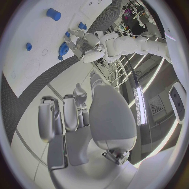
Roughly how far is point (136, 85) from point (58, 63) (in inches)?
31.03

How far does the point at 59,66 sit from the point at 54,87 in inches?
31.65

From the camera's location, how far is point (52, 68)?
23.6 cm

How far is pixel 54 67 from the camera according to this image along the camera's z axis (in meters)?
0.251

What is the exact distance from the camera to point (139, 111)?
0.426 m

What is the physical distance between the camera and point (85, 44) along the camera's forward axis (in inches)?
14.81

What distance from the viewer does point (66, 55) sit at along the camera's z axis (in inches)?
10.76

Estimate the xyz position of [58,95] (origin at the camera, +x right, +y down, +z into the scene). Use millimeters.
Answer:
(-694, 12, 934)

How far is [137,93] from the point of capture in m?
0.493

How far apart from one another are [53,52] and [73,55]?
23.0 centimetres

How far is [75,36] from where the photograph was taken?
194mm

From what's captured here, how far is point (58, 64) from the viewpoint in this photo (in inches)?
10.38

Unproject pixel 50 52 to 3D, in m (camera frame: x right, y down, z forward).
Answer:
(-0.167, -0.133, 0.143)

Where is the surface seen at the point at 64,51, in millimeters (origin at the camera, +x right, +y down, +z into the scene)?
(-130, -161, 197)

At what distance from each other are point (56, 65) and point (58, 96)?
0.858 m

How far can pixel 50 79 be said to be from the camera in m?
0.288

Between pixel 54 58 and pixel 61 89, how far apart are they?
0.911 metres

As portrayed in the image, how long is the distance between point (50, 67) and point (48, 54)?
0.083 m
